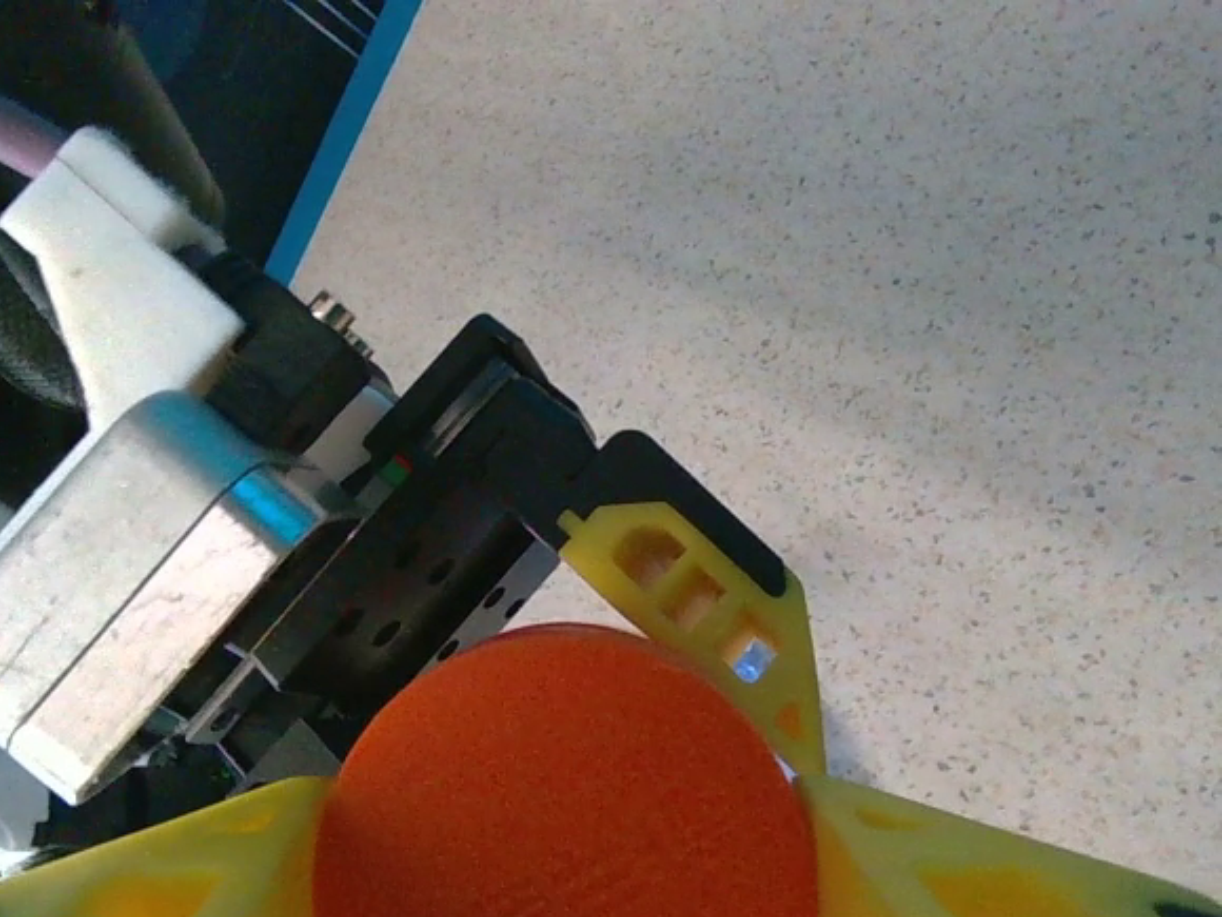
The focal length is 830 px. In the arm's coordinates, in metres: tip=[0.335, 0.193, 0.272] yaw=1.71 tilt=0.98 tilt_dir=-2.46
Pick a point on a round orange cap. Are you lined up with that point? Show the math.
Round orange cap: pixel (565, 833)
Going straight down, the gripper lands at: (563, 820)
Gap right in the picture: about 0.010 m
Gap up in the picture: about 0.000 m
Picture right, in the arm's axes = (cos(yaw), sin(yaw)) = (cos(1.71), sin(1.71)) = (-0.139, 0.990)
Picture up, in the arm's axes = (-sin(yaw), cos(yaw)) = (-0.990, -0.139)
Move = gap right * picture right + gap up * picture up = 0.010 * (-0.139, 0.990) + 0.000 * (-0.990, -0.139) = (-0.001, 0.010) m
Goal = tip + move = (0.335, 0.193) + (-0.001, 0.010) = (0.334, 0.203) m
Length of the move = sqrt((-0.001)^2 + 0.010^2) = 0.010 m
Lined up (within 0.02 m)? 0.010 < 0.02, so yes
